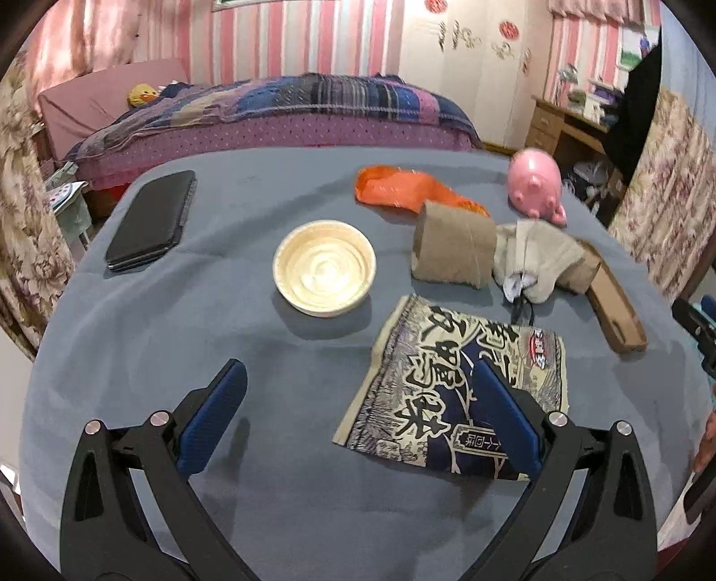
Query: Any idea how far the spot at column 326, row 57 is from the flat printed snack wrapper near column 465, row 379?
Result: 3118 mm
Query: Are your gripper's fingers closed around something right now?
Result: No, my gripper is open and holding nothing.
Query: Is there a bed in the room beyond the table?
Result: Yes, there is.
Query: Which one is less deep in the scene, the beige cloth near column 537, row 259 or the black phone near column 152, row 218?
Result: the beige cloth
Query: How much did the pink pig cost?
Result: I can't tell its price from a photo.
